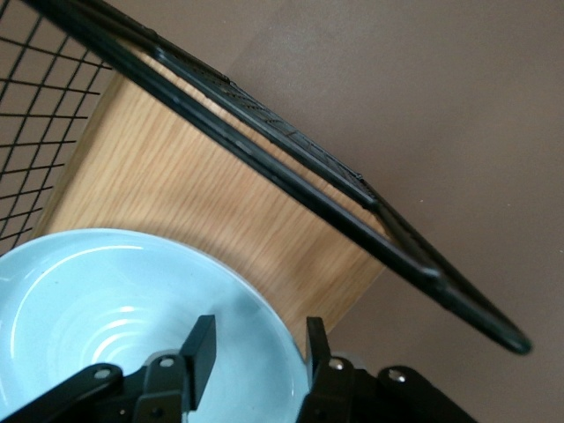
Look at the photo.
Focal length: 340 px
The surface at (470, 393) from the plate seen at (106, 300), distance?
about 369 millimeters
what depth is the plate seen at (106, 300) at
about 169 millimeters
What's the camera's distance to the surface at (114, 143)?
about 158 millimeters
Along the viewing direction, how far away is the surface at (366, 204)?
about 118 millimeters
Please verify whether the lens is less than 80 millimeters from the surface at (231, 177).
no
